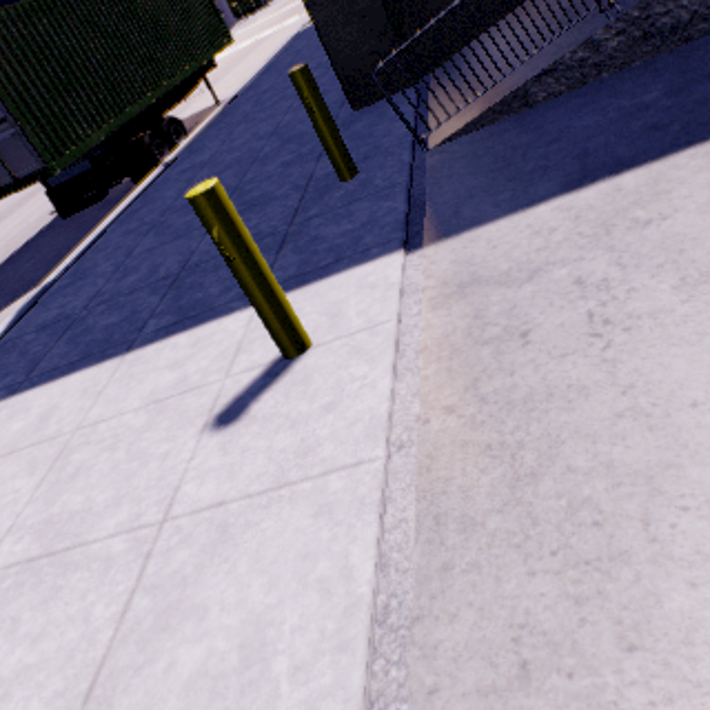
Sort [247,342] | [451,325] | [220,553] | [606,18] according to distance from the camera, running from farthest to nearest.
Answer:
[606,18]
[247,342]
[451,325]
[220,553]

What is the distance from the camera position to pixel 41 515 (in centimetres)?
434

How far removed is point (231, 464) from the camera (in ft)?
12.6

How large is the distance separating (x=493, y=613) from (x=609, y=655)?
41 centimetres

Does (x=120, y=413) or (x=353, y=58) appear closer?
(x=120, y=413)

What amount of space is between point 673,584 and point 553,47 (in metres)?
5.93

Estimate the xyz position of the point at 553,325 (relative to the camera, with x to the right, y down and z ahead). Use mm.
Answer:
(1026, -160, 3634)

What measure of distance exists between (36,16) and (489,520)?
12338 millimetres

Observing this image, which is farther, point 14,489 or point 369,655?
point 14,489

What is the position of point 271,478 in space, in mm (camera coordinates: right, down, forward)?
(-413, 608, 3592)

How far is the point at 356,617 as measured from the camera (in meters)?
2.65

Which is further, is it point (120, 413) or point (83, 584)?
point (120, 413)

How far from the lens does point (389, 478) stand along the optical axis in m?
3.25

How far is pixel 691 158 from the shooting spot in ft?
14.5

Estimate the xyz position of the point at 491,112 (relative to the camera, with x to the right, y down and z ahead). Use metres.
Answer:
(1.32, -2.35, 6.71)

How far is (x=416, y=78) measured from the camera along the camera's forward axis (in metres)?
9.49

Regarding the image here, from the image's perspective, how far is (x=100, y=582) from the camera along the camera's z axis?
11.6 feet

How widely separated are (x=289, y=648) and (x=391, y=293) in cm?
253

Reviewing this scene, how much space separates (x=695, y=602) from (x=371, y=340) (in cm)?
246

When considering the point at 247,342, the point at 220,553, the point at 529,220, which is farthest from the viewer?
the point at 247,342

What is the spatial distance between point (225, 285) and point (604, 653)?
15.6 feet

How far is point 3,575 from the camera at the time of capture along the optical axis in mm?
3984

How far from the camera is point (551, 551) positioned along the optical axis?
2.54 metres
